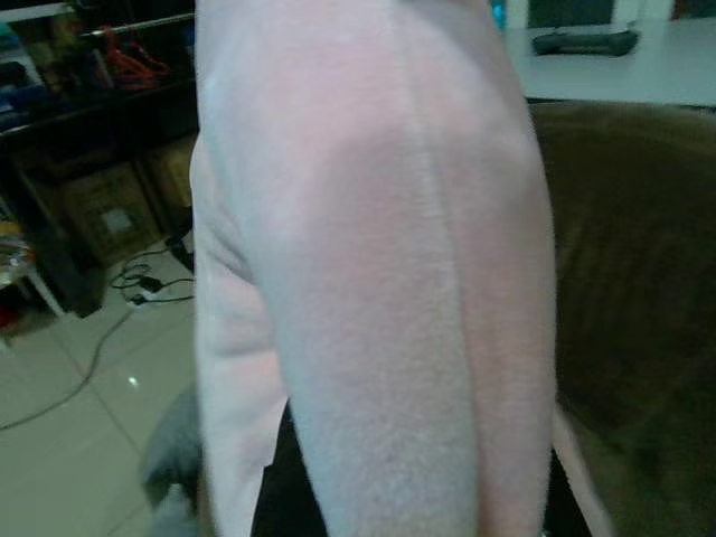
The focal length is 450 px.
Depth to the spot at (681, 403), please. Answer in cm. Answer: 44.5 centimeters
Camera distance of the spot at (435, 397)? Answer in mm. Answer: 61 millimeters
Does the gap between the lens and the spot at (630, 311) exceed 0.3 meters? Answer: yes
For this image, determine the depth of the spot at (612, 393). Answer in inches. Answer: 20.8 inches
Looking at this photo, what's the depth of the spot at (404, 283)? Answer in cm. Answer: 6.1 centimeters
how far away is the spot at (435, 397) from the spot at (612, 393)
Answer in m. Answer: 0.566 meters
